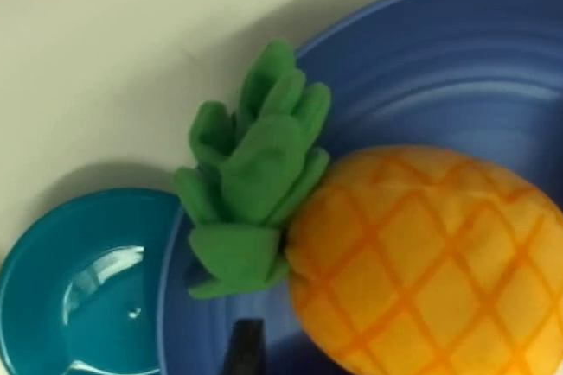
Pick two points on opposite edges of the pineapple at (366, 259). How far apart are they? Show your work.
Real size ~ 7.0 cm
Endpoints: (318, 346), (431, 147)
Size in the image = sqrt((431 - 318)**2 + (346 - 147)**2) = 229 px
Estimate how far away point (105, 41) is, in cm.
23.1
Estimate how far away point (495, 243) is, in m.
0.18
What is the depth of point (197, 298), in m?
0.23
